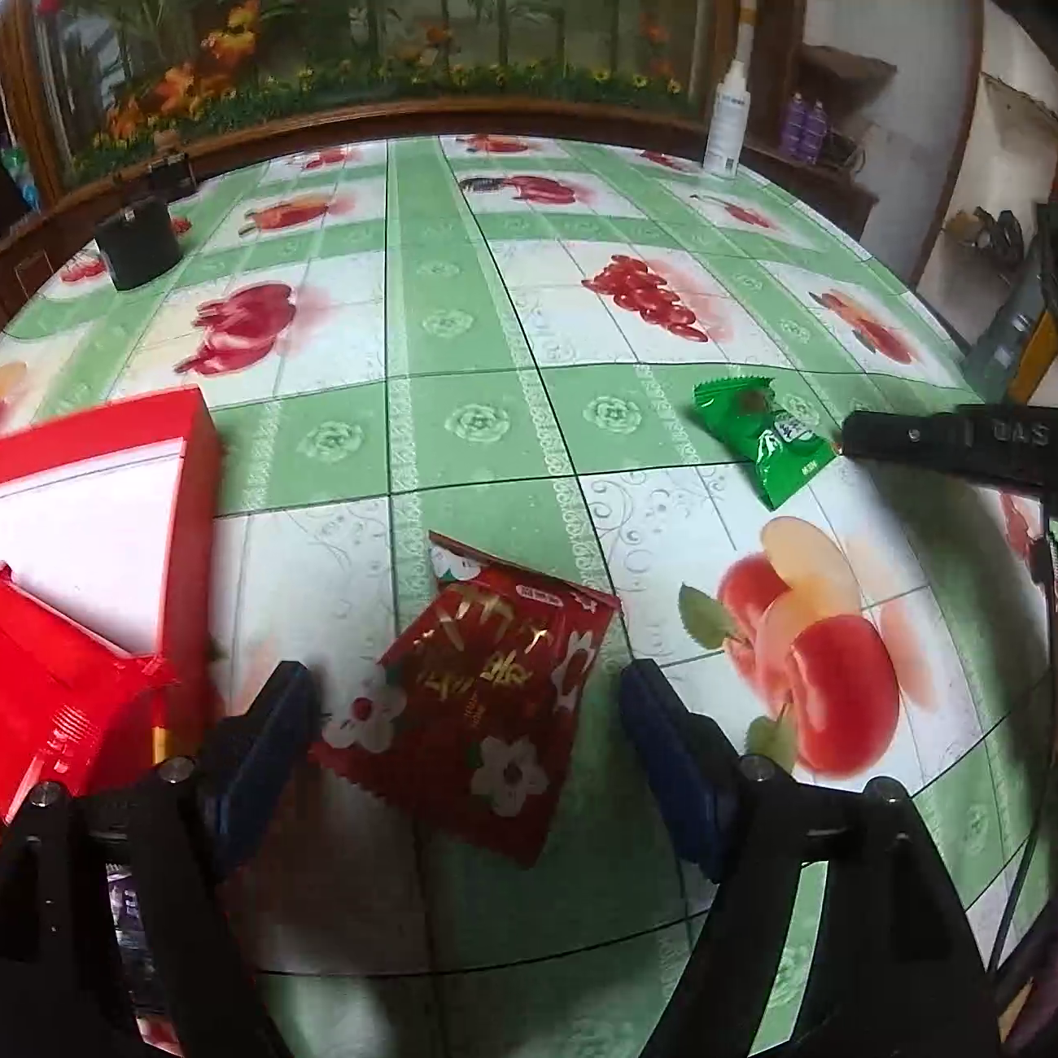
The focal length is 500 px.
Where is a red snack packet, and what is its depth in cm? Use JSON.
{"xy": [490, 684], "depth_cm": 11.9}
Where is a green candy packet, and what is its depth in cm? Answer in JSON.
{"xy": [767, 439], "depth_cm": 15.2}
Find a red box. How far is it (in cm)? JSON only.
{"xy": [190, 455], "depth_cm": 13.4}
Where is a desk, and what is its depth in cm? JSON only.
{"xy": [456, 325], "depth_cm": 21.1}
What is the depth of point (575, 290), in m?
0.233
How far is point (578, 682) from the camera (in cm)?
12.0
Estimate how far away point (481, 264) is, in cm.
24.9
